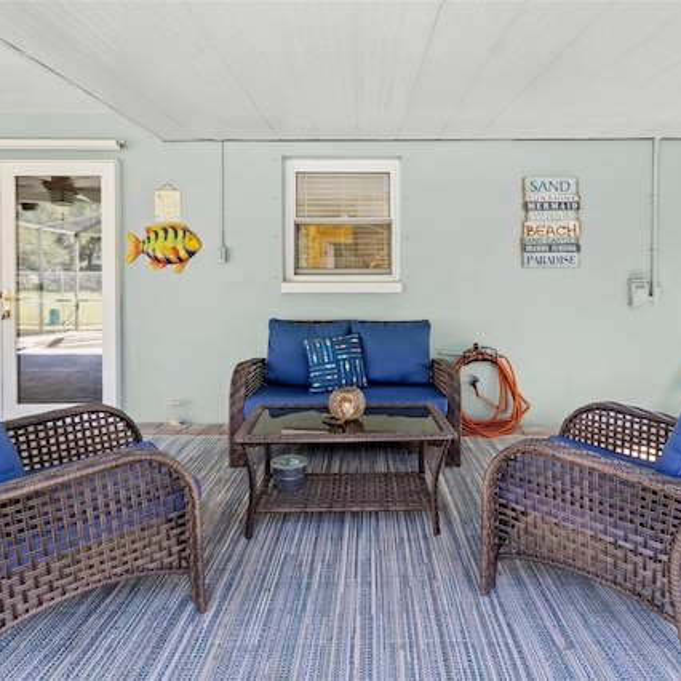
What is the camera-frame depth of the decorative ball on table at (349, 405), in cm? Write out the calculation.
Opposite edges: (327, 405), (366, 405)
True size across the line of sight ≈ 20.5 cm
Size in pixels = 366 - 327 = 39 px
Focal length ≈ 530 px
Depth = focal length * true size / size in pixels = 530 * 20.5 / 39 = 278.6 cm
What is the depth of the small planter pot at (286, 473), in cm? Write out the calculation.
Opposite edges: (289, 454), (289, 492)
True size across the line of sight ≈ 19.3 cm
Size in pixels = 492 - 454 = 38 px
Depth = focal length * true size / size in pixels = 530 * 19.3 / 38 = 269.2 cm
